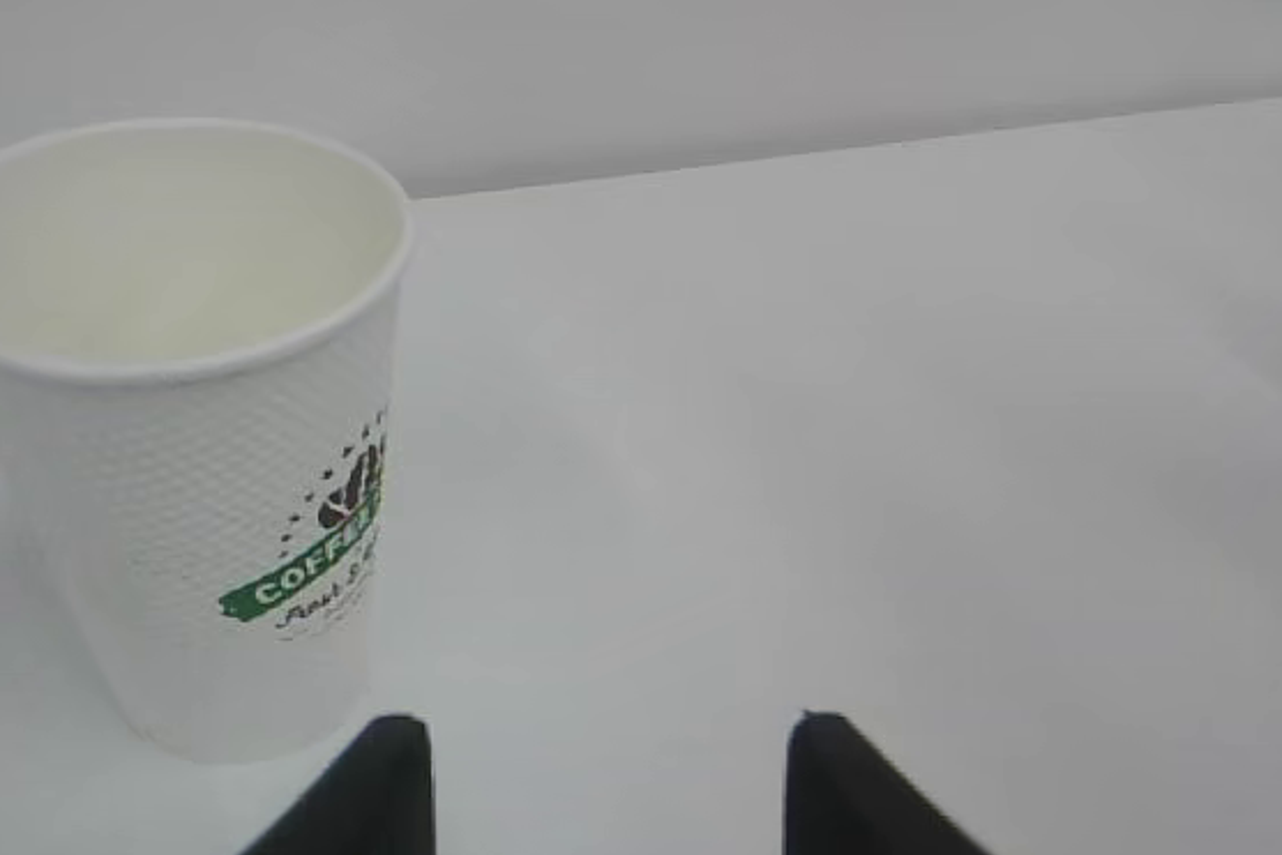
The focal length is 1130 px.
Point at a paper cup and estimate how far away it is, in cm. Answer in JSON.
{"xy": [199, 448], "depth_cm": 17.9}
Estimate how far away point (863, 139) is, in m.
0.552
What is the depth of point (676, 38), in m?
0.480
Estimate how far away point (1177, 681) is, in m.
0.288
